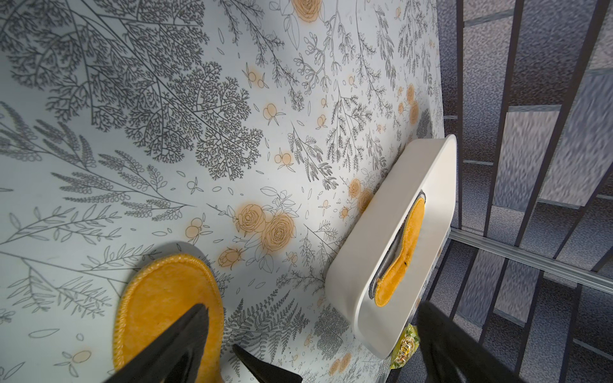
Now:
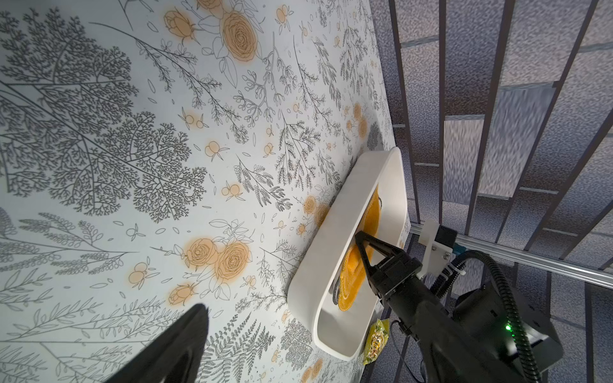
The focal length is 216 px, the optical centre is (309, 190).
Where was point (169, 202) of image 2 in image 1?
[227, 160]
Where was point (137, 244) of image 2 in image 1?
[195, 199]
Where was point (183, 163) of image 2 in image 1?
[242, 122]
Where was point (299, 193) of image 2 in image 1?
[346, 174]
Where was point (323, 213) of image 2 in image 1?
[366, 199]
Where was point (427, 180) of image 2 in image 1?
[476, 180]
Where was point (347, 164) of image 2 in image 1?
[395, 150]
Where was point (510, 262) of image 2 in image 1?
[572, 283]
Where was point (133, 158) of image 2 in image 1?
[199, 109]
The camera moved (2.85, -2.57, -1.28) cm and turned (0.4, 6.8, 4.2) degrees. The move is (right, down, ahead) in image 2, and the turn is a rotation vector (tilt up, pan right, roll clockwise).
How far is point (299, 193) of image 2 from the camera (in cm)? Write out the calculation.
In image 1: (346, 174)
Lens distortion: small
Corrected for the turn = (346, 174) rotated by (-0.4, -6.8, -4.2) degrees = (319, 174)
Disparity in x = 319 - 299 = 20 px
Pixels from centre = 319 - 309 = 10 px
Depth = (focal length * move right - pixels from centre * move ahead) / disparity = (216 * 2.85 - 10 * (-1.28)) / 20 = (615.6 - (-12.8)) / 20 = 628.4 / 20 = 31.4 cm
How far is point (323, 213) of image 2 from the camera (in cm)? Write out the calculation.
In image 1: (366, 199)
Lens distortion: small
Corrected for the turn = (366, 199) rotated by (-0.4, -6.8, -4.2) degrees = (340, 197)
Disparity in x = 340 - 323 = 17 px
Pixels from centre = 340 - 309 = 31 px
Depth = (focal length * move right - pixels from centre * move ahead) / disparity = (216 * 2.85 - 31 * (-1.28)) / 17 = (615.6 - (-39.68)) / 17 = 655.28 / 17 = 38.5 cm
